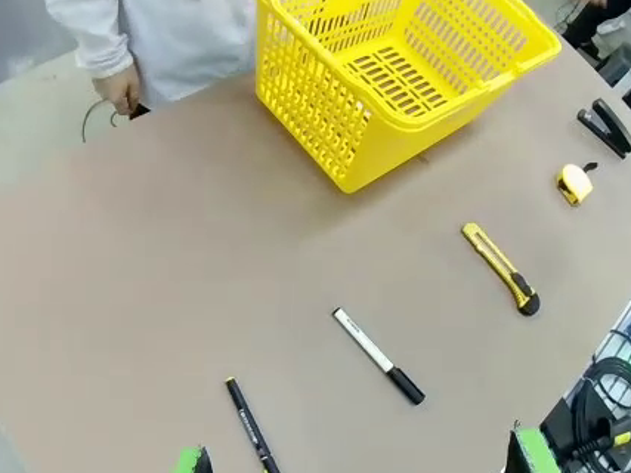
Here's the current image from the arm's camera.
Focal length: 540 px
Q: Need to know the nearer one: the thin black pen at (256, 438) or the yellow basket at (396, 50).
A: Closer: the thin black pen
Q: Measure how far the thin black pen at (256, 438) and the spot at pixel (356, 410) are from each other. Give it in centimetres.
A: About 11 centimetres.
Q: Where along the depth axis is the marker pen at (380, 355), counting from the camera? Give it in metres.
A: The marker pen at (380, 355) sits about 0.57 metres away.
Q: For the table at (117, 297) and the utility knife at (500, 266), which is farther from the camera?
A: Looks like the utility knife.
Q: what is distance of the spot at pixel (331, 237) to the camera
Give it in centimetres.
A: The depth is 62 centimetres.
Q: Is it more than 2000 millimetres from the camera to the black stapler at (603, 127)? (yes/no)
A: no
